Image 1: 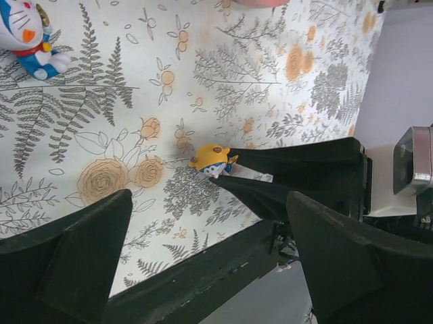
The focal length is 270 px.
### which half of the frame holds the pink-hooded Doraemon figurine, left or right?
Left.

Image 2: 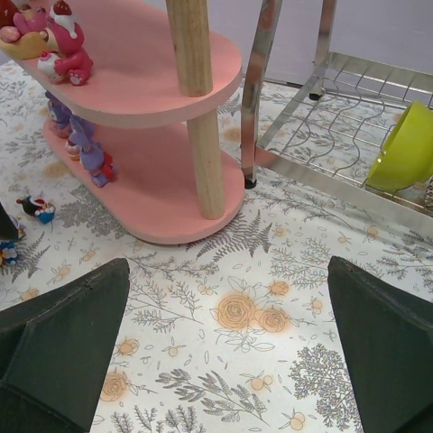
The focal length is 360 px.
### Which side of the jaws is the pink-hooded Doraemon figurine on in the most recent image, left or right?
Left.

